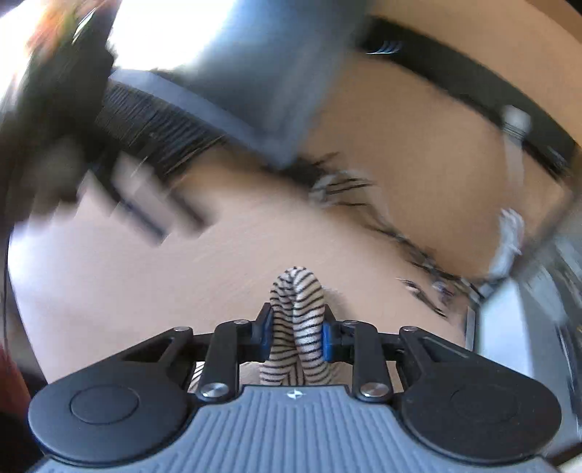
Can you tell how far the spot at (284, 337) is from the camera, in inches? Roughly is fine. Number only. 4
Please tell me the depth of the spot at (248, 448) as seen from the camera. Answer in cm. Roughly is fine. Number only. 4
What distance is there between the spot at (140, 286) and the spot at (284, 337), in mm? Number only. 163
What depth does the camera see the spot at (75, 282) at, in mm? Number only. 180
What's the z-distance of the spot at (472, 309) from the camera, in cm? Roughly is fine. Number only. 34
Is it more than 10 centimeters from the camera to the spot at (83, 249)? Yes.
